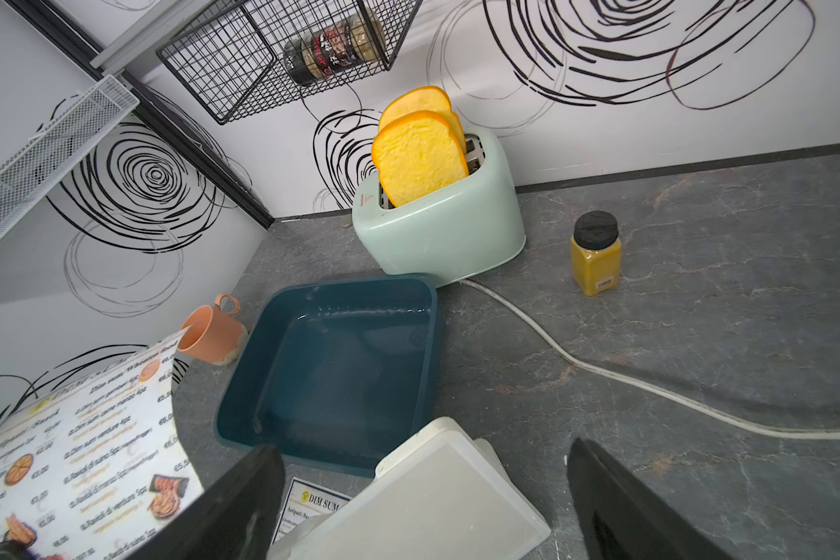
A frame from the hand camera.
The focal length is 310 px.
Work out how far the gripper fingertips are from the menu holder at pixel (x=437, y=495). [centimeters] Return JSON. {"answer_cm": 15.4}
